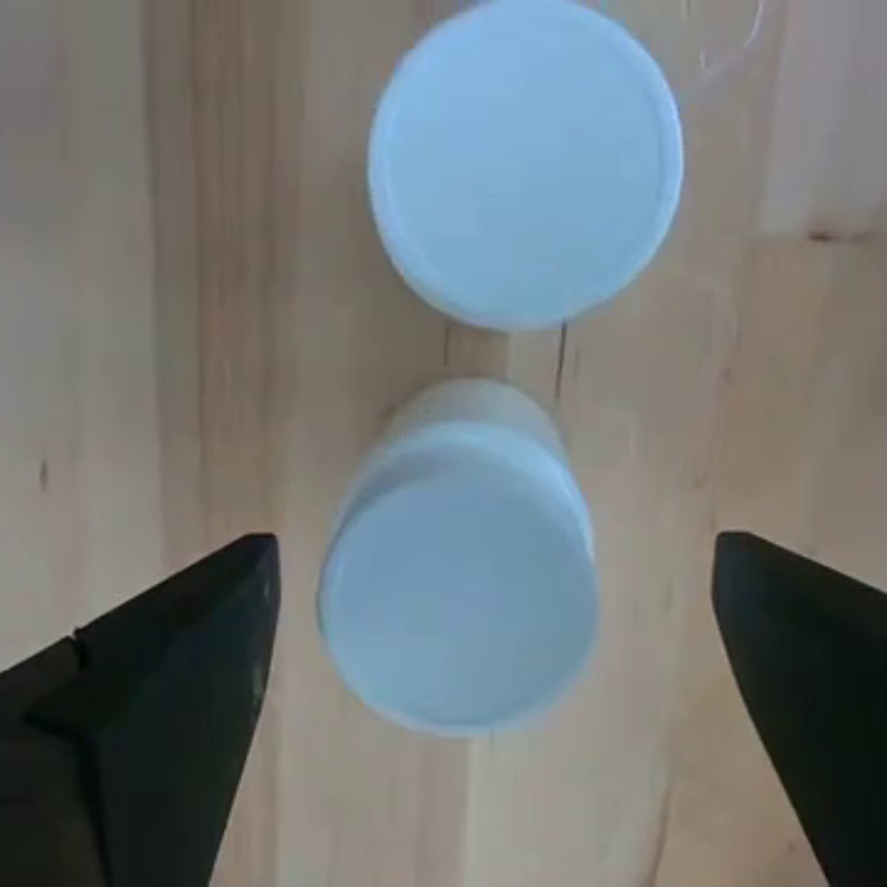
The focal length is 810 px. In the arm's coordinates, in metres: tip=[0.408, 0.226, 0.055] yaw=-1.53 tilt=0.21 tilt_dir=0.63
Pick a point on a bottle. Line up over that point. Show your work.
Bottle: at (459, 585)
Spot straight below the gripper: (516, 576)
Gap right in the picture ≈ -0.006 m
Gap up in the picture ≈ 0.002 m
Picture right, in the arm's axes = (cos(yaw), sin(yaw)) = (cos(-1.53), sin(-1.53)) = (0.041, -0.999)
Picture up, in the arm's axes = (-sin(yaw), cos(yaw)) = (0.999, 0.041)
Move = gap right · picture right + gap up · picture up = -0.006 · (0.041, -0.999) + 0.002 · (0.999, 0.041) = (0.002, 0.006) m
Target = tip + move = (0.408, 0.226) + (0.002, 0.006) = (0.410, 0.232) m
Distance to move = √(0.002² + 0.006²) = 0.006 m
Lined up before moving (within 0.02 m)? 0.006 < 0.02, so yes
